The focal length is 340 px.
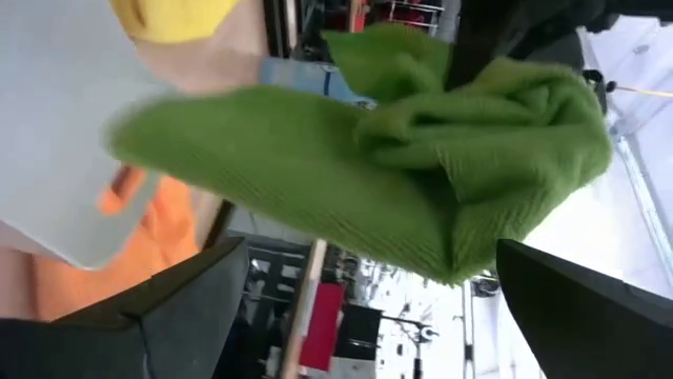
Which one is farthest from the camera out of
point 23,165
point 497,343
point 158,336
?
point 497,343

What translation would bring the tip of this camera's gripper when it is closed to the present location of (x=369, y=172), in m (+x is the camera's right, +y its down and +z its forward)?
(0.002, -0.026, 0.027)

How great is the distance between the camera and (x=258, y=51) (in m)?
0.584

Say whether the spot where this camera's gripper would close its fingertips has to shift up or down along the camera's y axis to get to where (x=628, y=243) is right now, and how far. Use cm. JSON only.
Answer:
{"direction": "down", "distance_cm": 44.1}

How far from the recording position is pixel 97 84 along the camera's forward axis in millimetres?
217

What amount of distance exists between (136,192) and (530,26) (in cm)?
26.0

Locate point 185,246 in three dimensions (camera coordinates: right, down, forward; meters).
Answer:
(-0.182, 0.067, 0.405)

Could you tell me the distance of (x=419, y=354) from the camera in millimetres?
3618

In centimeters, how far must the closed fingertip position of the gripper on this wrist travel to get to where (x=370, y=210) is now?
2.0

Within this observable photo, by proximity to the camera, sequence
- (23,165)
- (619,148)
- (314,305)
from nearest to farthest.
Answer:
(23,165) → (314,305) → (619,148)

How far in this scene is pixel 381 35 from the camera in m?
0.199

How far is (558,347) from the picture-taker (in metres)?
0.079

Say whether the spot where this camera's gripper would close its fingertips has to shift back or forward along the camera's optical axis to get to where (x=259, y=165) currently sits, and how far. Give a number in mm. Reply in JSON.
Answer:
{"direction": "forward", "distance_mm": 27}

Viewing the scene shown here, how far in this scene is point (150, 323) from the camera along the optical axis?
62mm

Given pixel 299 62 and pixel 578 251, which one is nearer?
pixel 299 62

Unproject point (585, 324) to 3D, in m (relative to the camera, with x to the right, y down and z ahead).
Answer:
(0.053, 0.029, 0.072)

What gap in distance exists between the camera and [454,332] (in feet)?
12.259

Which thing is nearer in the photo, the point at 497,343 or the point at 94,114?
the point at 94,114

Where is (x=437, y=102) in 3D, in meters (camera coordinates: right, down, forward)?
(0.040, -0.035, 0.136)

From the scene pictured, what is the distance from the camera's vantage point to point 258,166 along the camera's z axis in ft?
0.446

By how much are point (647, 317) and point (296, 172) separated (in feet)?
0.355

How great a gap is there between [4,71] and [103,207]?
88 millimetres

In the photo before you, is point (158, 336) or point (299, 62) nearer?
point (158, 336)

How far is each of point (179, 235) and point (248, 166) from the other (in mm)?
292

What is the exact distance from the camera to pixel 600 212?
323.3 cm

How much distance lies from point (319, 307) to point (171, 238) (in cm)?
192.5

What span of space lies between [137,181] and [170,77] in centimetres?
17.3
